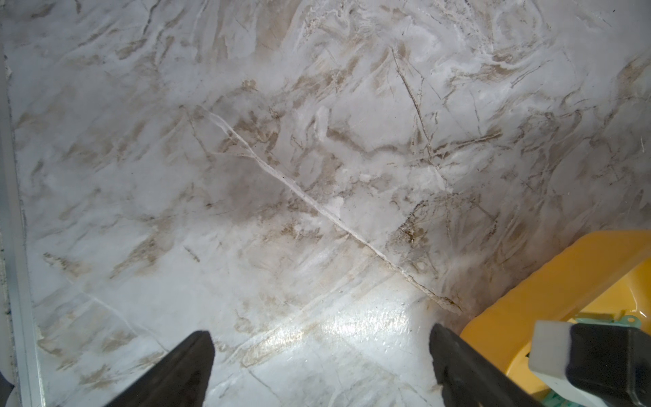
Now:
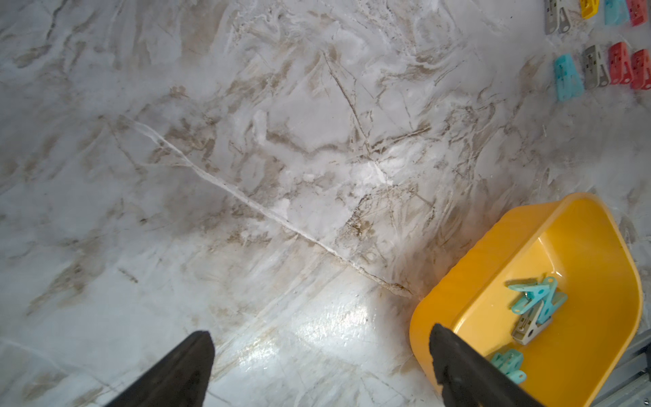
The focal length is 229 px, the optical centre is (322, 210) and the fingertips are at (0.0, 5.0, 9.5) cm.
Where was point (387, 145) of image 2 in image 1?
[450, 150]
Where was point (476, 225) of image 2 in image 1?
[544, 245]
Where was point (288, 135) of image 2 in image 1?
[348, 133]
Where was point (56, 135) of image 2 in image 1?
[144, 121]
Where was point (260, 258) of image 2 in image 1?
[310, 253]
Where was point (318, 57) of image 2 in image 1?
[386, 53]
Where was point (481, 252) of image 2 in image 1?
[546, 276]
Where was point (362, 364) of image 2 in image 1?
[401, 375]
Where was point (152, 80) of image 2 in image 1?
[227, 73]
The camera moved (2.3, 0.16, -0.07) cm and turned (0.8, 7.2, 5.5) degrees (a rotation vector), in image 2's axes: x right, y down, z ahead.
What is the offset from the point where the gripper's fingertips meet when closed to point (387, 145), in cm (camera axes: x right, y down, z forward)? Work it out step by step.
Same point in image 1: (450, 150)
Lens distortion: small
With the camera's turn undone = (450, 150) rotated by (-0.8, -7.2, -5.5) degrees = (409, 147)
Disparity in x = 409 − 387 = 22 px
Pixels from centre = 409 − 322 = 87 px
Depth = (focal length × move right − pixels from centre × move ahead) ÷ disparity = (229 × 2.3 − 87 × (-0.07)) ÷ 22 = (526.7 − (-6.09)) ÷ 22 = 532.79 ÷ 22 = 24.2 cm
Right of the camera ≈ 6.9 cm
Down from the camera ≈ -6.5 cm
Offset = (right, down, depth) − fingertips = (6.9, -6.5, 24.2) − (0.0, 5.0, 9.5) = (6.9, -11.5, 14.7) cm
Between the fingers? no
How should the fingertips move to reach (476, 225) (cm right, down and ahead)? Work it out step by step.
Same point in image 1: (544, 245)
Lens distortion: small
With the camera's turn undone = (544, 245) rotated by (-0.8, -7.2, -5.5) degrees = (496, 227)
Disparity in x = 496 − 476 = 20 px
Pixels from centre = 496 − 322 = 174 px
Depth = (focal length × move right − pixels from centre × move ahead) ÷ disparity = (229 × 2.3 − 174 × (-0.07)) ÷ 20 = (526.7 − (-12.18)) ÷ 20 = 538.88 ÷ 20 = 26.9 cm
Right of the camera ≈ 18.2 cm
Down from the camera ≈ 1.5 cm
Offset = (right, down, depth) − fingertips = (18.2, 1.5, 26.9) − (0.0, 5.0, 9.5) = (18.2, -3.5, 17.4) cm
Between the fingers? no
